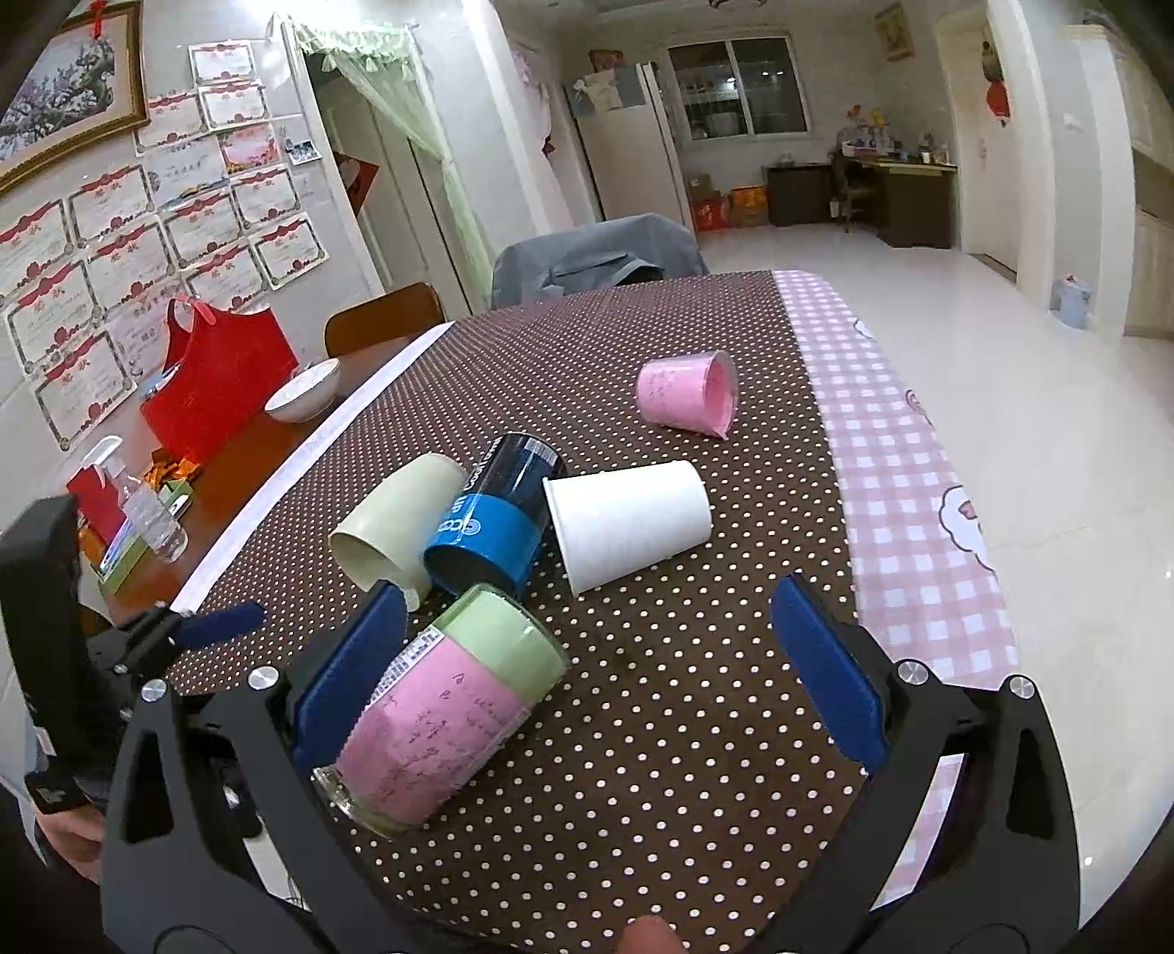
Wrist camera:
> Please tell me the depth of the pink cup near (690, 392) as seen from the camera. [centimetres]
33.1 centimetres
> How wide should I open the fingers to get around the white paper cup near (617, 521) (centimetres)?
5.6 centimetres
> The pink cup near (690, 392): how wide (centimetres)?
5.8 centimetres
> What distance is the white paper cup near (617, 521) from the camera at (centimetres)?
23.9 centimetres
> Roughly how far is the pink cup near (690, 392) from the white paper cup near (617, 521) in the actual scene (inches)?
5.4 inches
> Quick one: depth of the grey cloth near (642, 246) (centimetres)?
92.0 centimetres
